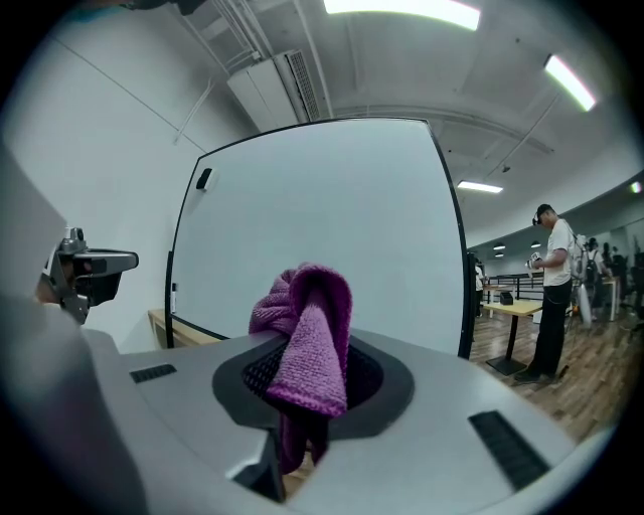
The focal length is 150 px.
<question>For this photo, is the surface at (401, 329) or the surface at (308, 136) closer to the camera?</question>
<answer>the surface at (401, 329)</answer>
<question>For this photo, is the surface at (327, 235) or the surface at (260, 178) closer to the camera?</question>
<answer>the surface at (327, 235)</answer>
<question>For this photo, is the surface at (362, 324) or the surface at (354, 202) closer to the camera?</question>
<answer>the surface at (362, 324)</answer>
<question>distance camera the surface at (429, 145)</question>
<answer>0.409 m</answer>
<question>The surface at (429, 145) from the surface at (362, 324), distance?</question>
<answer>0.638 m</answer>
